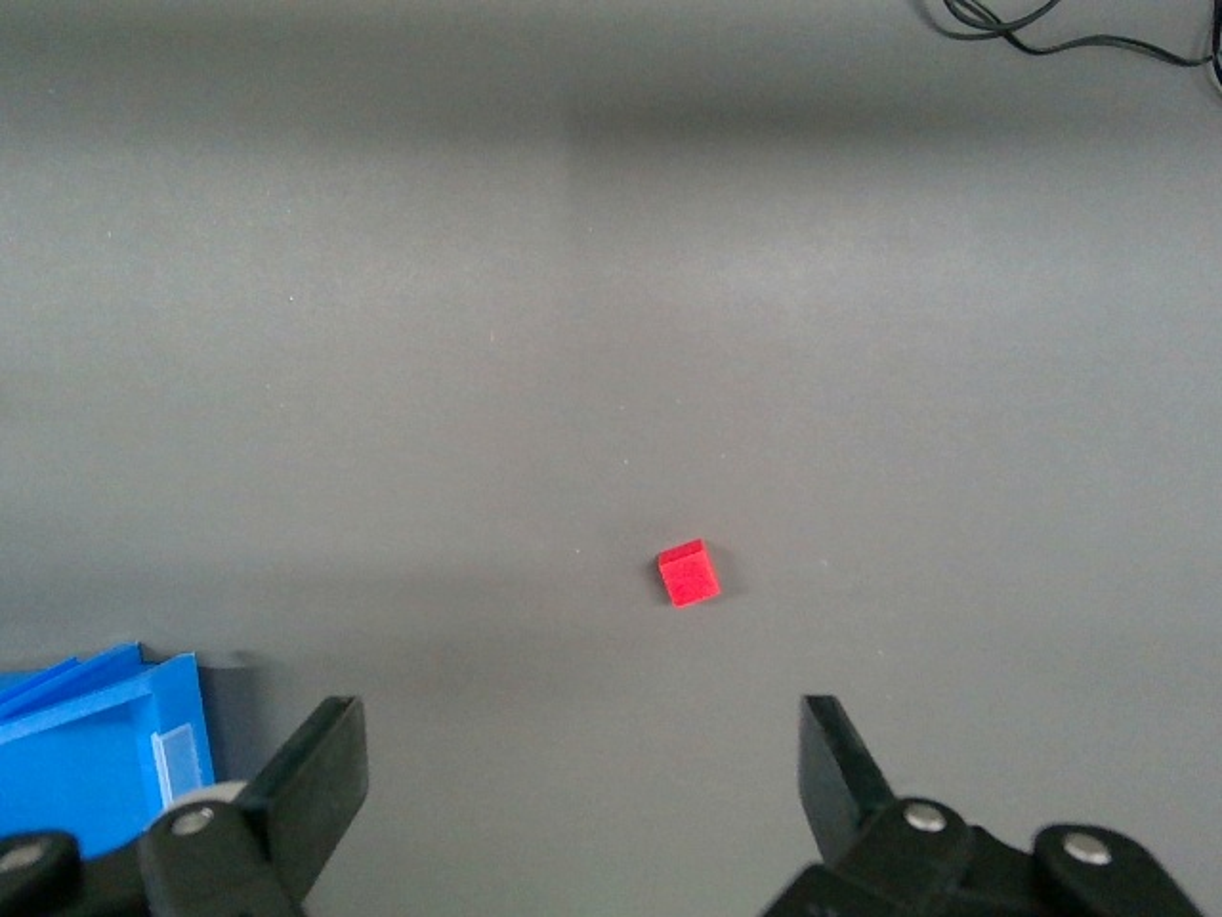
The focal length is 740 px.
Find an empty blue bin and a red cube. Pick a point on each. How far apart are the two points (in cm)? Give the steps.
Empty blue bin: pixel (86, 755), depth ≈ 59.8 cm
Red cube: pixel (688, 574), depth ≈ 54.7 cm
Offset across the image ≈ 51.0 cm
Depth offset = 59.8 − 54.7 = 5.1 cm
Total distance = √(offset across the image² + depth offset²) = √(51.0² + 5.1²) = 51.3 cm
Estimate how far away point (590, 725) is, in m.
0.589
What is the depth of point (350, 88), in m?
0.536
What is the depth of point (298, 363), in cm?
56.2
